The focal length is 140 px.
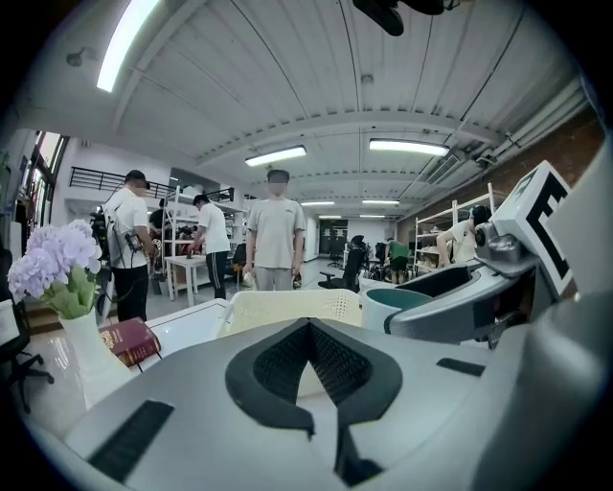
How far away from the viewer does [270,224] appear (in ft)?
3.977

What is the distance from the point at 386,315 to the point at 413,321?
25mm

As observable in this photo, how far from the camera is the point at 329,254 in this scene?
5565mm

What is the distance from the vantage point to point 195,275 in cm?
230.0

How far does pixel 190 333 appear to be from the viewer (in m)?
0.343

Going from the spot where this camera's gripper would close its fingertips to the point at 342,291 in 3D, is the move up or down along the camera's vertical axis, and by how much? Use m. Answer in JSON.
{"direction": "down", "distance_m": 0.092}

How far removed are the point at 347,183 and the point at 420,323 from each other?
14.535 ft

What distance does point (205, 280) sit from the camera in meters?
2.565

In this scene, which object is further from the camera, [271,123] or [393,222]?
[393,222]

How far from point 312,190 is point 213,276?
400.7cm

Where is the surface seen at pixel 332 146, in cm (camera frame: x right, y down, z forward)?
(48.8, -189.5, 235.1)

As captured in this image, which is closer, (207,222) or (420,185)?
(207,222)

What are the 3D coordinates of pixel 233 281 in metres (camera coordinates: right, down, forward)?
(-1.743, 0.794, 3.198)

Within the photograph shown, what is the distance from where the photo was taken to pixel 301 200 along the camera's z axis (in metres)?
5.112

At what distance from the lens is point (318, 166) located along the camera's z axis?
3171mm

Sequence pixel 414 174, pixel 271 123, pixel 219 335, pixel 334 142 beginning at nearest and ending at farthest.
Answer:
1. pixel 219 335
2. pixel 271 123
3. pixel 334 142
4. pixel 414 174

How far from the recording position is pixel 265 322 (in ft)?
1.304

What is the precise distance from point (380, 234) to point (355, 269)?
12.462 feet

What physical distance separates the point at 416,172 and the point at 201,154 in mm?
4912

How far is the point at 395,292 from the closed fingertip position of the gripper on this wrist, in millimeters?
103

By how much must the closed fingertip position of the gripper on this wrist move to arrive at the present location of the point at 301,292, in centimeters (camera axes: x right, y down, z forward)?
(-2.4, 8.1, 32.2)

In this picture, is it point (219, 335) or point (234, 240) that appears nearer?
point (219, 335)

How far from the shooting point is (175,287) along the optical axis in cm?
197.9

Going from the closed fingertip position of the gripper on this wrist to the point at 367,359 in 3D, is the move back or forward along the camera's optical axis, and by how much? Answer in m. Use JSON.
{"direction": "back", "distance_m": 0.058}

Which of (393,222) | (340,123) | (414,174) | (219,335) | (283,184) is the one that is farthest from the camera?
(393,222)

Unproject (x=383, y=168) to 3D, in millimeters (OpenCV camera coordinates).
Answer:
(1793, -1861, 2899)

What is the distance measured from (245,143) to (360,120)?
6.070 feet
